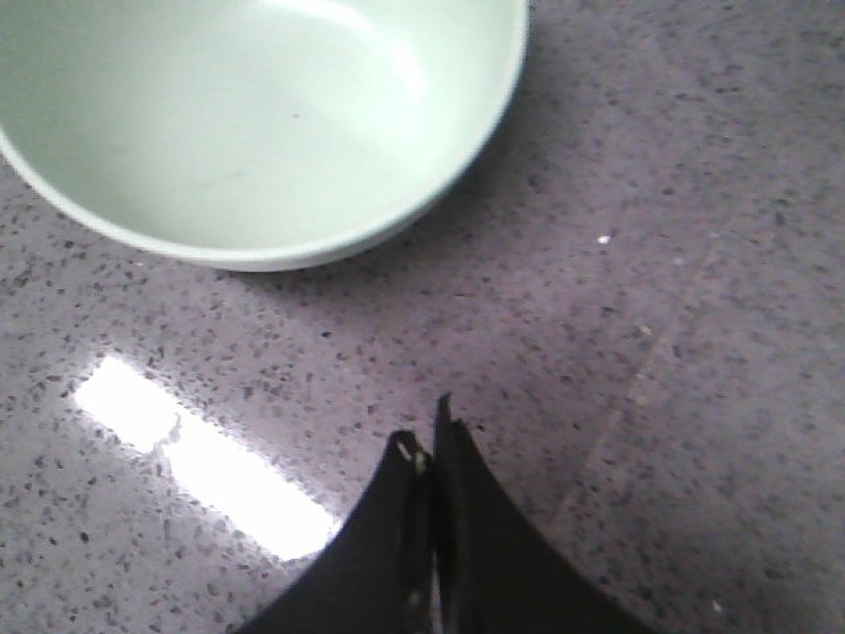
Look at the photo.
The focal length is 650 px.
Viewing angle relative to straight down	14 degrees
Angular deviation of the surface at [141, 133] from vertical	53 degrees
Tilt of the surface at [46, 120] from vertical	17 degrees
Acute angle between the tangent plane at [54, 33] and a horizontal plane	69 degrees
